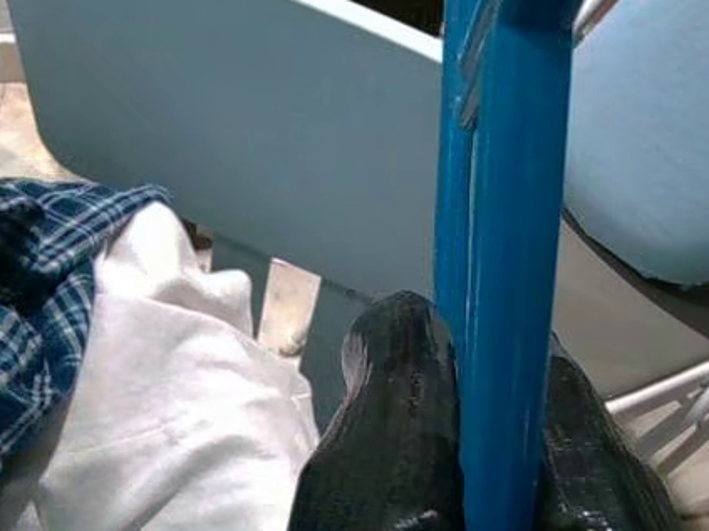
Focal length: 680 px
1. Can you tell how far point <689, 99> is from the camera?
It's about 60.0cm away.
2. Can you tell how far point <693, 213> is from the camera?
It's about 59.7cm away.
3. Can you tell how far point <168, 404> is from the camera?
It's about 25.9cm away.
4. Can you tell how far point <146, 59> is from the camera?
It's about 44.4cm away.
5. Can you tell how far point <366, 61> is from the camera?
It's about 39.7cm away.
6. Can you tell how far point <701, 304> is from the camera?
It's about 64.4cm away.
